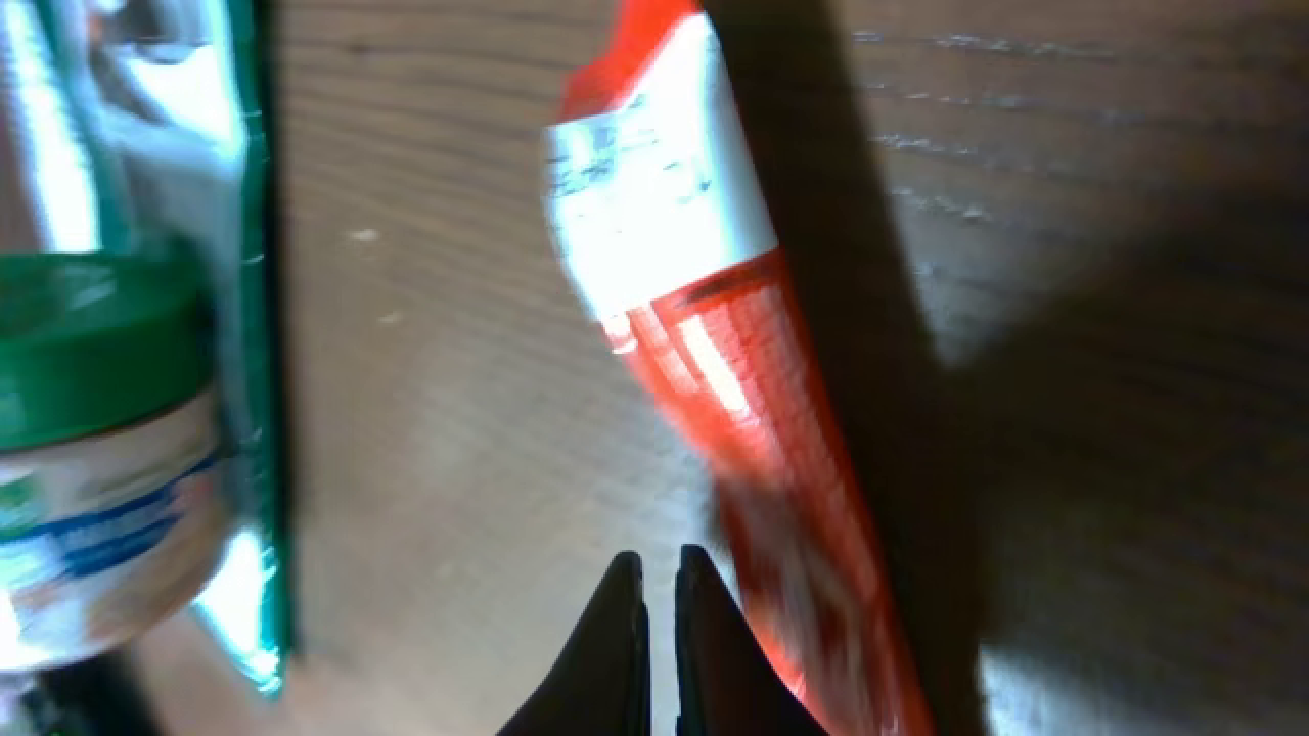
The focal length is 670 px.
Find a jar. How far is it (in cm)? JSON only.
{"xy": [115, 518], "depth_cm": 15.0}
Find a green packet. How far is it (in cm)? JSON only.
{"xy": [152, 60], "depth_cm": 14.7}
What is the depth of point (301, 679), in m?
0.222
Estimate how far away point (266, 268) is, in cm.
16.4
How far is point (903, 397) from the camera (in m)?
0.081
